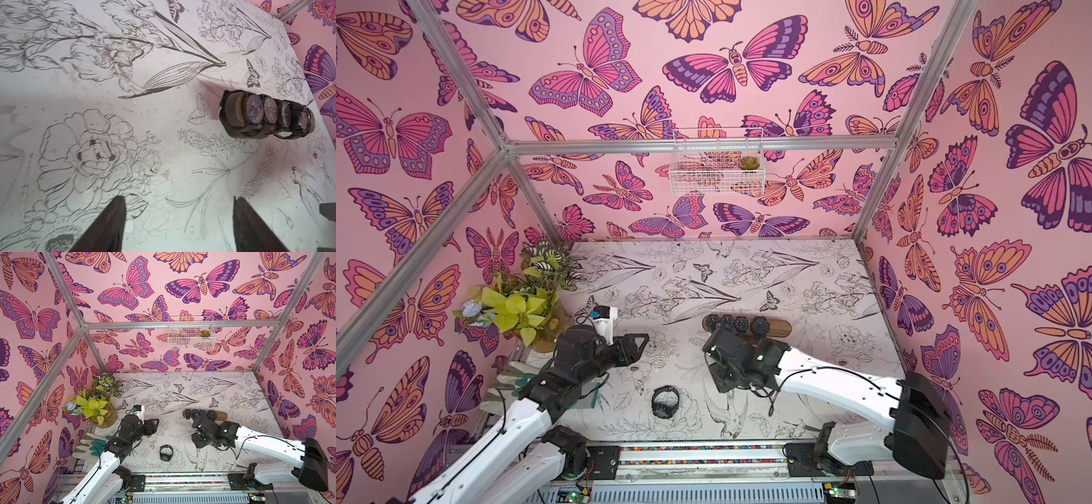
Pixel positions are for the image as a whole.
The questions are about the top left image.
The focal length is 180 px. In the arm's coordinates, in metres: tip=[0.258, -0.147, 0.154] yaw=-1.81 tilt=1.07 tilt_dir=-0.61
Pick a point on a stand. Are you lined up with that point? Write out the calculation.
Stand: pixel (235, 113)
Going straight down, the gripper lands at: (108, 207)
Error right in the image: about 0.134 m
Error up in the image: about 0.110 m
Image right, in the arm's axes = (cos(yaw), sin(yaw)) = (cos(-1.81), sin(-1.81)) = (-0.237, -0.972)
Image up, in the arm's axes = (-sin(yaw), cos(yaw)) = (0.972, -0.237)
Move = error right * image right + error up * image up = 0.134 * (-0.237, -0.972) + 0.110 * (0.972, -0.237) = (0.075, -0.156) m
New position = tip + move = (0.258, -0.147) + (0.075, -0.156) = (0.333, -0.303) m
Length of the move = sqrt(0.075^2 + (-0.156)^2) = 0.173 m
Lined up (within 0.02 m)? 0.173 >= 0.02, so no
